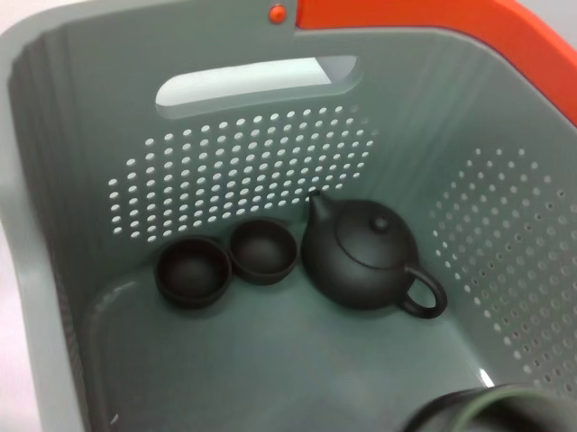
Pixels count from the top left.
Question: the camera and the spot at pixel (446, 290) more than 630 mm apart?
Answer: No.

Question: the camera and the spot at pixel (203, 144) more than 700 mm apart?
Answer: No.

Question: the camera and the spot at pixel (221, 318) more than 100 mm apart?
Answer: Yes.

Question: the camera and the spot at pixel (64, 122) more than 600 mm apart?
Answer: No.

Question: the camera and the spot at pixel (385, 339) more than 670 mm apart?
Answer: No.

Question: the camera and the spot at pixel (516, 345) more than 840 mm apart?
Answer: No.

